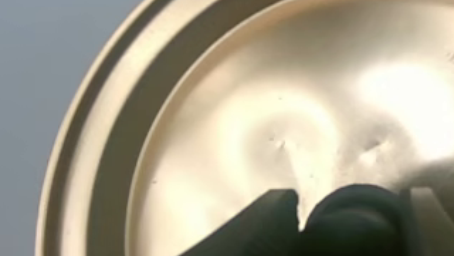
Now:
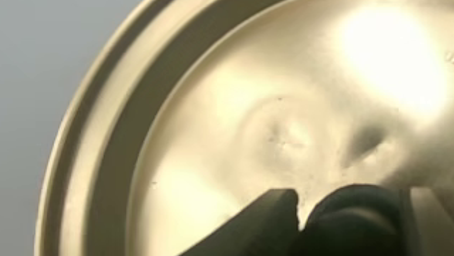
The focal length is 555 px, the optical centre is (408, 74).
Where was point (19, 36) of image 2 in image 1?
out of view
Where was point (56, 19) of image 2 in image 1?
out of view
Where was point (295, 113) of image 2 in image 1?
moved
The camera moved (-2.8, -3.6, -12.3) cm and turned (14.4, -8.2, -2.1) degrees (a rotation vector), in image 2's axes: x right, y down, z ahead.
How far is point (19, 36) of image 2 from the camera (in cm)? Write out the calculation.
In image 1: out of view, so can't triangulate
Estimated depth ≈ 40.2 cm
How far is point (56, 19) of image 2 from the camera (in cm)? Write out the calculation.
In image 1: out of view, so can't triangulate
Estimated depth ≈ 40.6 cm
